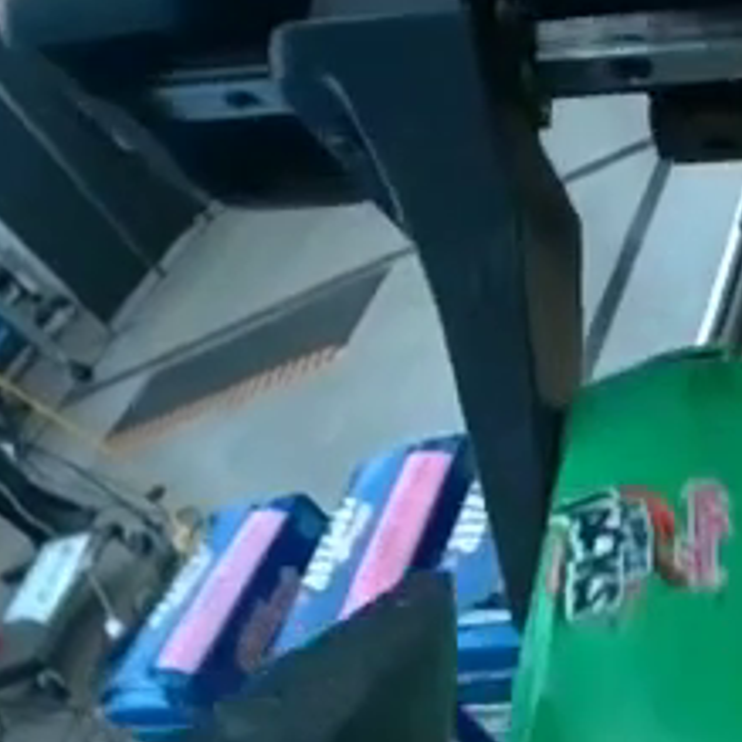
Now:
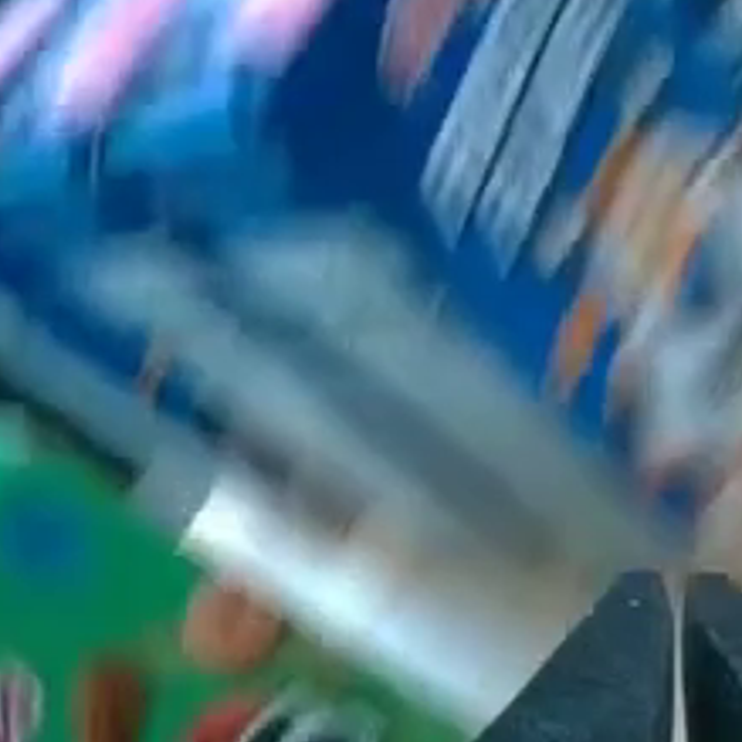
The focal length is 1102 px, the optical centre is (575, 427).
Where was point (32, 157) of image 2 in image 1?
hidden
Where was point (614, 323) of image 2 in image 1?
hidden
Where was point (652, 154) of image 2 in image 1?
hidden
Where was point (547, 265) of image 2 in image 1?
hidden
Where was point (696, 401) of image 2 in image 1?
out of view
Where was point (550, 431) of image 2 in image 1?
out of view
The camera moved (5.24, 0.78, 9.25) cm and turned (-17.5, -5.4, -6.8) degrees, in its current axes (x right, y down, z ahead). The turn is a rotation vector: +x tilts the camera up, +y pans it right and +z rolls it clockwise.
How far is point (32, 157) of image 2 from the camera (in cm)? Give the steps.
In image 1: hidden, so can't triangulate
Estimated depth ≈ 15.8 cm
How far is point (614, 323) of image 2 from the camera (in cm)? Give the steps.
In image 1: hidden, so can't triangulate
Estimated depth ≈ 16.3 cm
